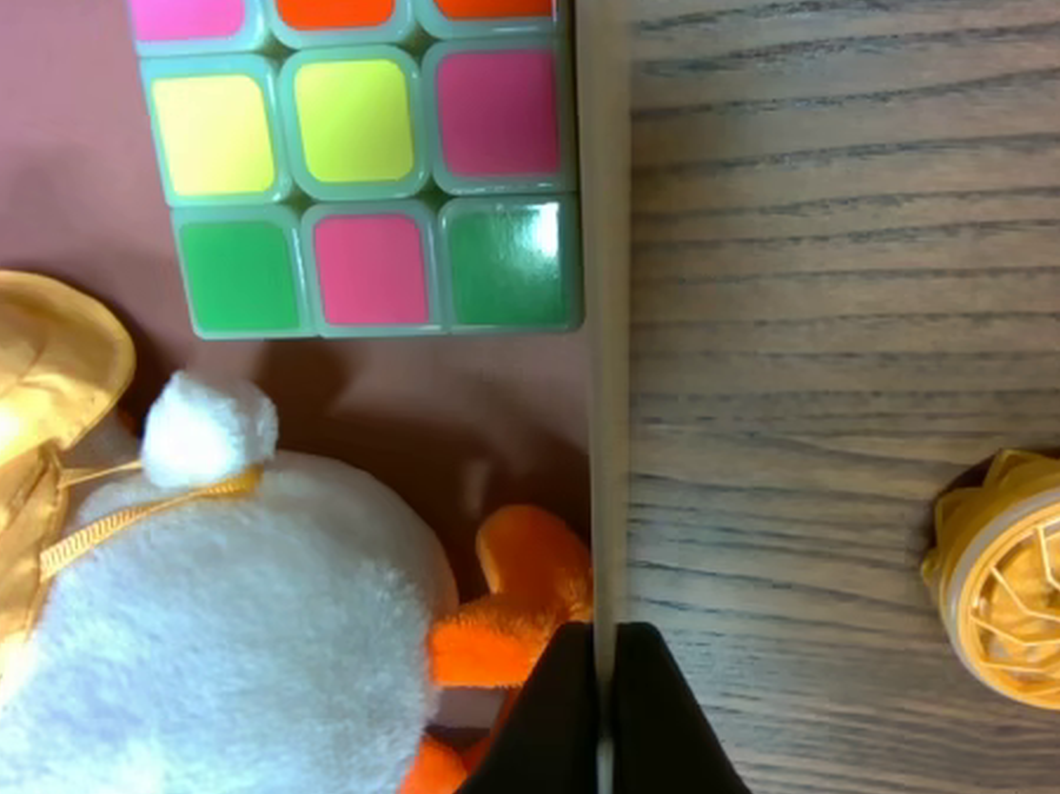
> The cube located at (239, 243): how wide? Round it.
2 cm
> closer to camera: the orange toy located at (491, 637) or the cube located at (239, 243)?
the cube
